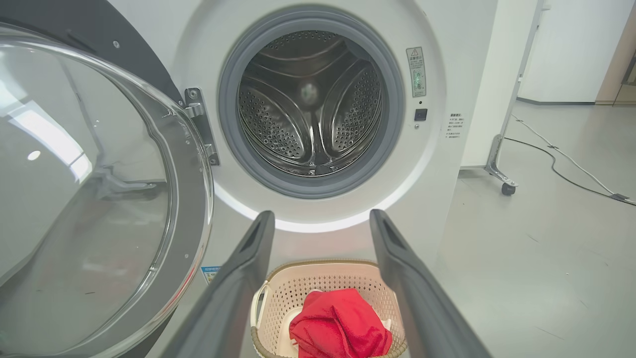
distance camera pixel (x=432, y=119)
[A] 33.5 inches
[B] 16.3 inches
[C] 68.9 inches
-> B
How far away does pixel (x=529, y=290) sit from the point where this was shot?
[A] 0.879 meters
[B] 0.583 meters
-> B
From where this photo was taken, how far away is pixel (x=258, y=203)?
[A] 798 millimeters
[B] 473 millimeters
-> B
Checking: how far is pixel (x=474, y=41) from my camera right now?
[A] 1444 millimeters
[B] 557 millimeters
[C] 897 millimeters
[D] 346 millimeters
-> D
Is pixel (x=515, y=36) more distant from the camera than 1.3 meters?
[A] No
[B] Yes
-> A
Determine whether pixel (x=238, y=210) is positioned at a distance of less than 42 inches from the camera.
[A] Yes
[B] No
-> A
